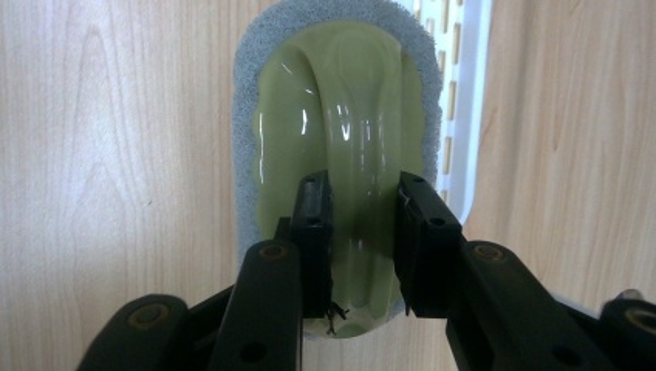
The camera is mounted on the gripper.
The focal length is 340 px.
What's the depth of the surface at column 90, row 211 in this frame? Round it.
Around 16 centimeters.
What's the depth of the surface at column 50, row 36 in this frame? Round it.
Around 14 centimeters.
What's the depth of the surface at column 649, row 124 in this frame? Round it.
Around 27 centimeters.
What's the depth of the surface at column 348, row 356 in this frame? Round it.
Around 21 centimeters.
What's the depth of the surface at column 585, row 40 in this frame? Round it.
Around 23 centimeters.
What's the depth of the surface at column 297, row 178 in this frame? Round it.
Around 10 centimeters.
